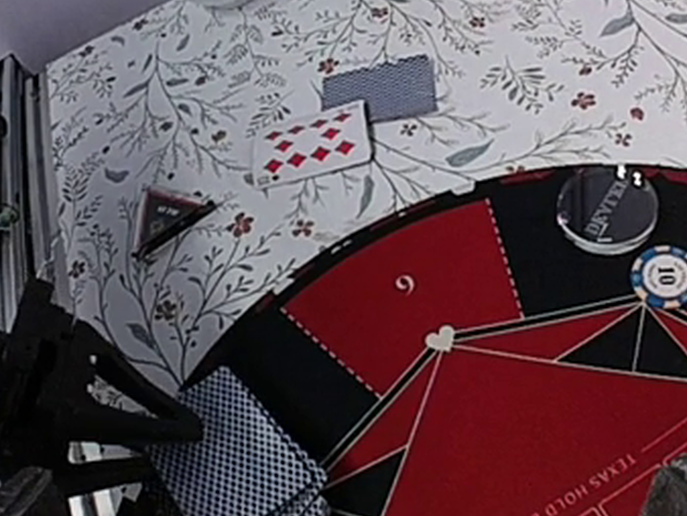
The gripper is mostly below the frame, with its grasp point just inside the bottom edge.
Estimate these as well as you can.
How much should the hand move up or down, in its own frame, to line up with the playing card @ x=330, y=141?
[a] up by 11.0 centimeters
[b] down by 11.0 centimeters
b

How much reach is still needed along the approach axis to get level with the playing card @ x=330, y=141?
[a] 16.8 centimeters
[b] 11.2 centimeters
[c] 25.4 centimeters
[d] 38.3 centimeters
d

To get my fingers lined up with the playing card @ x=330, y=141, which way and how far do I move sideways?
left by 1.3 centimeters

